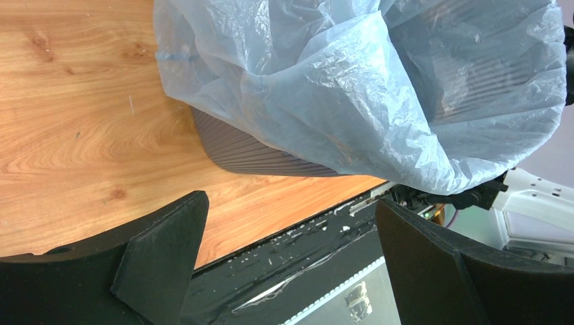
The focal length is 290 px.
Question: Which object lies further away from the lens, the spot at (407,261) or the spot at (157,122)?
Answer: spot at (157,122)

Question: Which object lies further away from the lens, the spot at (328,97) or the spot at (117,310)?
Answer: spot at (328,97)

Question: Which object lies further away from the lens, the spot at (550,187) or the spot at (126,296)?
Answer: spot at (550,187)

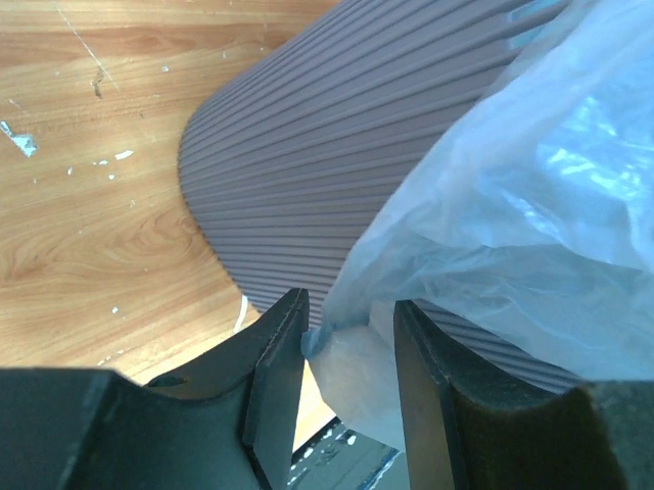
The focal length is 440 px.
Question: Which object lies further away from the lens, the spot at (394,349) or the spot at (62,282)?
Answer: spot at (62,282)

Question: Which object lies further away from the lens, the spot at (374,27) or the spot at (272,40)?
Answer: spot at (272,40)

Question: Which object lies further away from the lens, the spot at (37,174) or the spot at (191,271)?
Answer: spot at (191,271)

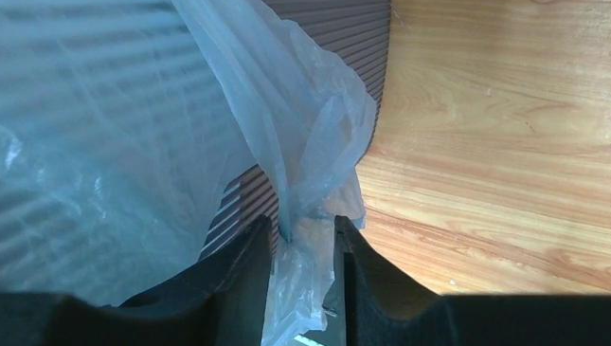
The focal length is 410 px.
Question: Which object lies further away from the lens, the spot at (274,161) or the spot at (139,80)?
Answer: spot at (274,161)

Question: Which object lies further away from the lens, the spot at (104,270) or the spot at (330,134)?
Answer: spot at (330,134)

